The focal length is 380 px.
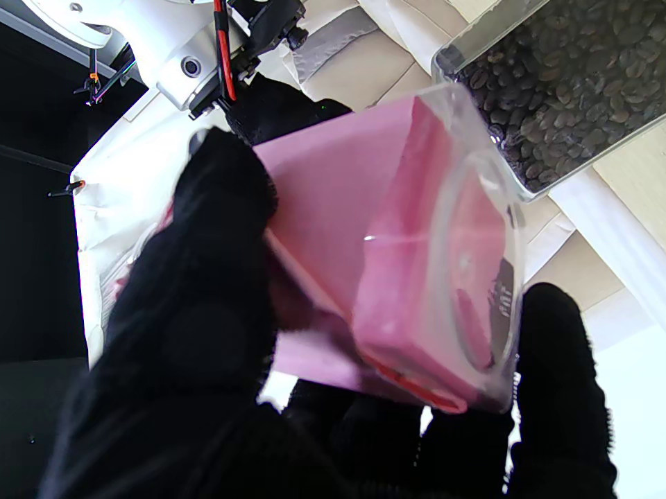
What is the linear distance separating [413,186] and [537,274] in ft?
1.624

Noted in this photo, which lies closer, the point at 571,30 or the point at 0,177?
the point at 571,30

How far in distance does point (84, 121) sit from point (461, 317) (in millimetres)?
3700

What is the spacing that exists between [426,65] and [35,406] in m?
2.299

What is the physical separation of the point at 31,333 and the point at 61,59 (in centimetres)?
211.7

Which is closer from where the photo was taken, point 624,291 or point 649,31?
point 649,31

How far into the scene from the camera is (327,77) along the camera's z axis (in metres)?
0.783

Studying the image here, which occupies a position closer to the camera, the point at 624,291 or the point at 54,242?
the point at 624,291

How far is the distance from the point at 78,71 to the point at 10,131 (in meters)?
0.776

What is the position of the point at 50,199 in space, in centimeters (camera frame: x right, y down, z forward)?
(-186.4, -32.7, 266.0)

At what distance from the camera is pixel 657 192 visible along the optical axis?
35.0 centimetres

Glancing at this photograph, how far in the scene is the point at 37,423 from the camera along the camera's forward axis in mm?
1884

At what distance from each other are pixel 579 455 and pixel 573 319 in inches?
1.36

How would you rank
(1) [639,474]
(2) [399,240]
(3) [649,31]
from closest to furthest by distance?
(2) [399,240], (3) [649,31], (1) [639,474]

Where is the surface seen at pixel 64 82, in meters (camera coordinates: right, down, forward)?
(-2.012, -1.261, 3.022)

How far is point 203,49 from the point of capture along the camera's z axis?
244mm

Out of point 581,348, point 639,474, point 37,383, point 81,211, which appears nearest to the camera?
point 581,348

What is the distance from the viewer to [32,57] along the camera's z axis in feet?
9.443

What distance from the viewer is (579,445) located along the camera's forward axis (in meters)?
0.090

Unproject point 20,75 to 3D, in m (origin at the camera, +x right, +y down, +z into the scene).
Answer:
(-2.145, -1.201, 2.773)

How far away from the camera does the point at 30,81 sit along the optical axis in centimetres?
282.3

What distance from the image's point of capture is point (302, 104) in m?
0.270

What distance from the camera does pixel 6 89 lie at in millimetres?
2680
